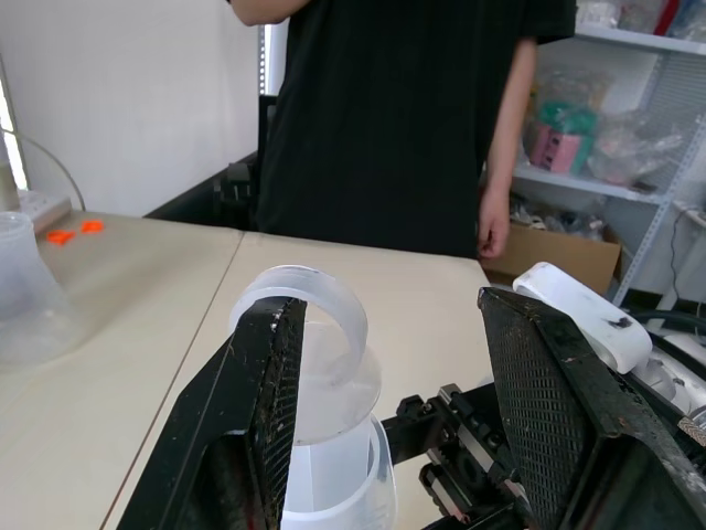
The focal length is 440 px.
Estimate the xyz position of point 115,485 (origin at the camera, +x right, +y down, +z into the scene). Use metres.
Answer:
(-0.171, 0.158, 0.313)

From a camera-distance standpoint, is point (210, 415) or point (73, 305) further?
point (73, 305)

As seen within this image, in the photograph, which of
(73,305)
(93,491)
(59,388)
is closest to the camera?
(93,491)

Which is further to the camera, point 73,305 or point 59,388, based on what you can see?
point 73,305

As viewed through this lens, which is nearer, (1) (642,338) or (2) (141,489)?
(2) (141,489)

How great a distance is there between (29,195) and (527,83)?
79.2 centimetres

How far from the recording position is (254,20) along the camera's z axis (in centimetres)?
64.5

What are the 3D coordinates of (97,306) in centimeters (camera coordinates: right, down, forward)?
(-28.2, 4.3, 48.1)

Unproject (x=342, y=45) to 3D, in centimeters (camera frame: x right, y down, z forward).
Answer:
(-1.2, -31.1, 60.6)

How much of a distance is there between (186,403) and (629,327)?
0.140 metres

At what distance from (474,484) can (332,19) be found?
0.607 m

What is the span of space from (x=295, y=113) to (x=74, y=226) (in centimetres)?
35.9

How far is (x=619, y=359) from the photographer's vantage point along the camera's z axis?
0.137 metres

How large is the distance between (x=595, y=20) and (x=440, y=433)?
1617mm

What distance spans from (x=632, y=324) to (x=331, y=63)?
57.8 centimetres

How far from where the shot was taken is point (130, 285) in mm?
524

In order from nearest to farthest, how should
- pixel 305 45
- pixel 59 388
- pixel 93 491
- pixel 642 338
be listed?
pixel 642 338 < pixel 93 491 < pixel 59 388 < pixel 305 45

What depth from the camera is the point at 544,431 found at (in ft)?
0.235

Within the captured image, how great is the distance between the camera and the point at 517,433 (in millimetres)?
80

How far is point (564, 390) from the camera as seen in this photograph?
6.6cm

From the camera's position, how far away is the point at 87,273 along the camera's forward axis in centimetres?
53.3

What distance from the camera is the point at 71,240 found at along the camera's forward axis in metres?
0.594

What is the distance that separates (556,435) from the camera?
2.67 inches
